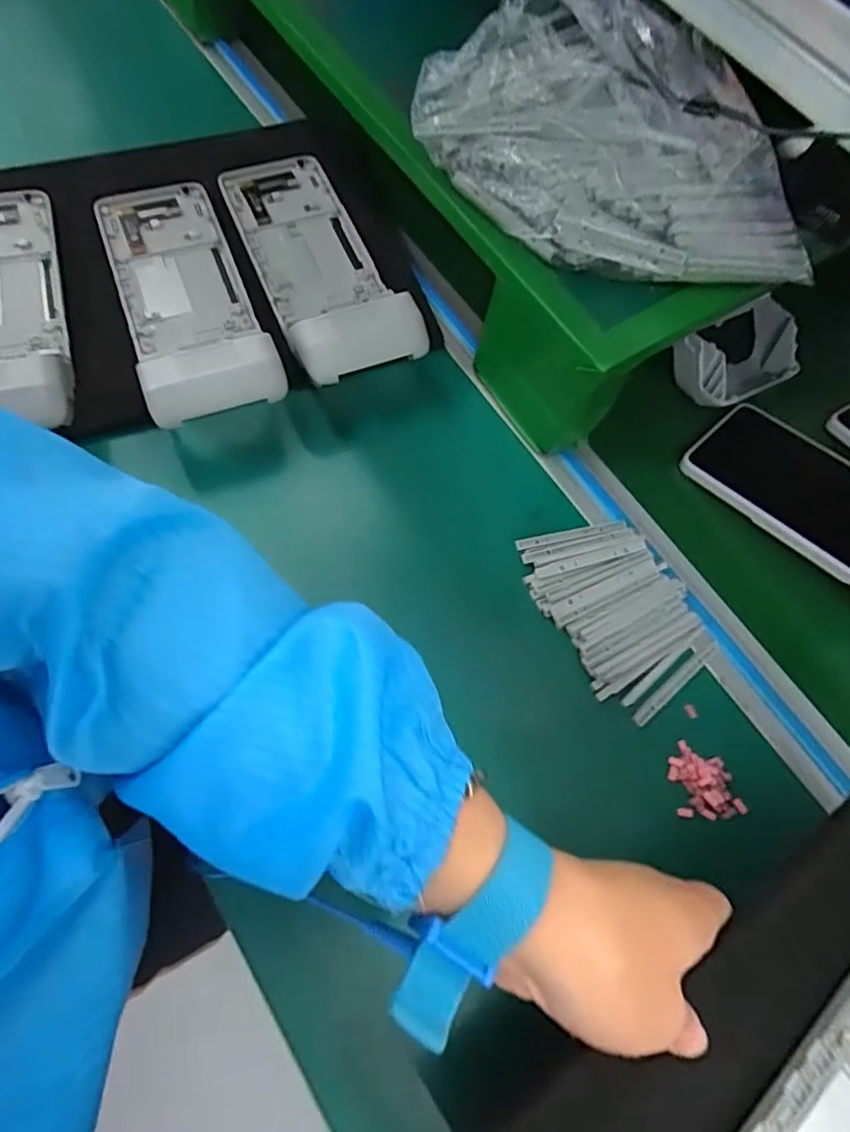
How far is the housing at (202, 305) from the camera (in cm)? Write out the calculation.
Endpoints: (162, 187), (221, 412)
Real span ≈ 15.0 cm
Span in the image = √((221 − 162)² + (412 − 187)²) = 233 px
Focal length ≈ 630 px
Depth = focal length × real span ÷ span in the image = 630 × 15.0 ÷ 233 = 40.6 cm
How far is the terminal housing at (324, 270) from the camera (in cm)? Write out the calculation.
Endpoints: (279, 159), (372, 367)
Real span ≈ 15.6 cm
Span in the image = √((372 − 279)² + (367 − 159)²) = 228 px
Depth = focal length × real span ÷ span in the image = 630 × 15.6 ÷ 228 = 43.1 cm
